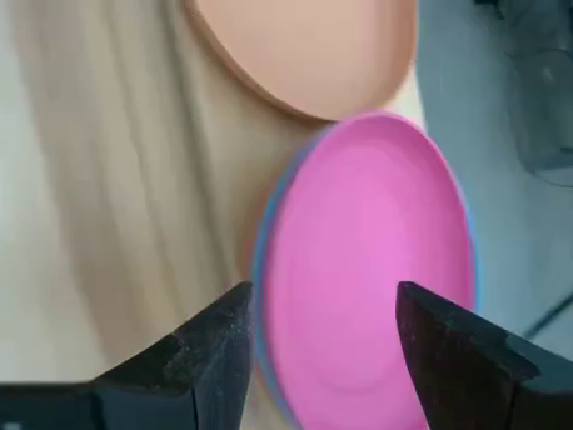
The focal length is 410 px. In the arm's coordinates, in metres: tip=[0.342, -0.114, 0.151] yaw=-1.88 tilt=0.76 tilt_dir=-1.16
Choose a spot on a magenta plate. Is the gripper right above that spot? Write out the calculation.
Magenta plate: at (370, 261)
Spot straight below the gripper: (152, 282)
Gap right in the picture ≈ 0.109 m
Gap up in the picture ≈ 0.013 m
Picture right, in the arm's axes = (cos(yaw), sin(yaw)) = (cos(-1.88), sin(-1.88)) = (-0.304, -0.953)
Picture up, in the arm's axes = (-sin(yaw), cos(yaw)) = (0.953, -0.304)
Move = gap right · picture right + gap up · picture up = 0.109 · (-0.304, -0.953) + 0.013 · (0.953, -0.304) = (-0.021, -0.108) m
New position = tip + move = (0.342, -0.114) + (-0.021, -0.108) = (0.321, -0.222) m
Distance to move = √((-0.021)² + (-0.108)²) = 0.110 m
Lined up (within 0.02 m)? 0.110 ≥ 0.02, so no
